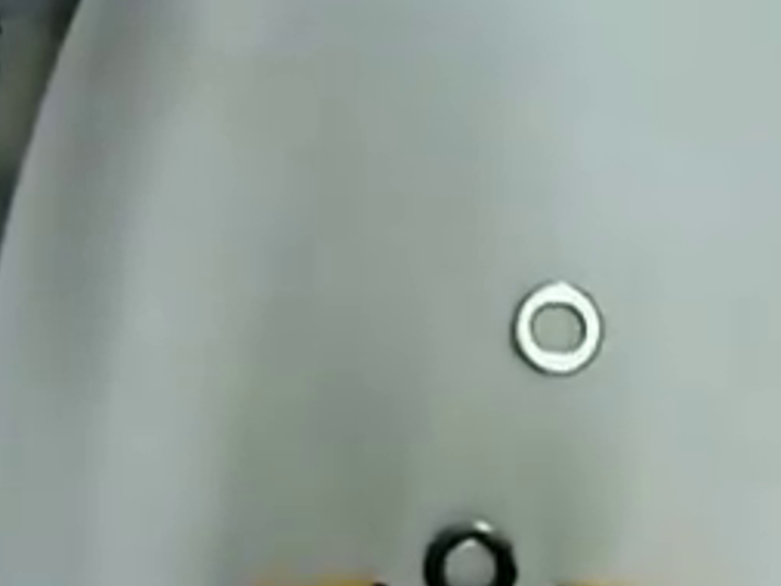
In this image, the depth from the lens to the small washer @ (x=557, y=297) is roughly 14 cm.
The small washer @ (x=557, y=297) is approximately 2 cm in width.
